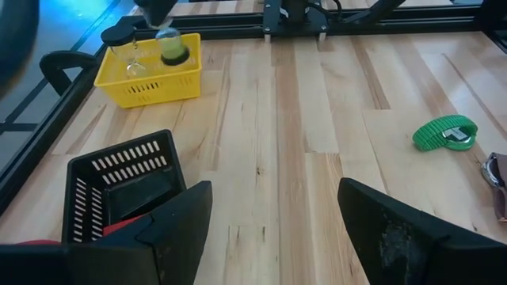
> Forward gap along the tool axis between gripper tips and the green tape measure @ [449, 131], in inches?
about 8.4 inches
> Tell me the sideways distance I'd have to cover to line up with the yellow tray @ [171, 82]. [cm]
left: 13.5 centimetres
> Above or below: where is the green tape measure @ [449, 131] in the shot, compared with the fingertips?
above
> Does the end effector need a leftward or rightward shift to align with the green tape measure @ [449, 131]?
right
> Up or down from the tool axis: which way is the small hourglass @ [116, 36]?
up
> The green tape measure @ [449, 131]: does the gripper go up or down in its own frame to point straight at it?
down
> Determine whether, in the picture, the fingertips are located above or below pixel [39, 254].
above
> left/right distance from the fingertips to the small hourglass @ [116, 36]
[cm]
left: 20.4 centimetres
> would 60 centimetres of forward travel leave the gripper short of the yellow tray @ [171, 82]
no
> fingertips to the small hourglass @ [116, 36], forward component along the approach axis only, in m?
about 0.287 metres
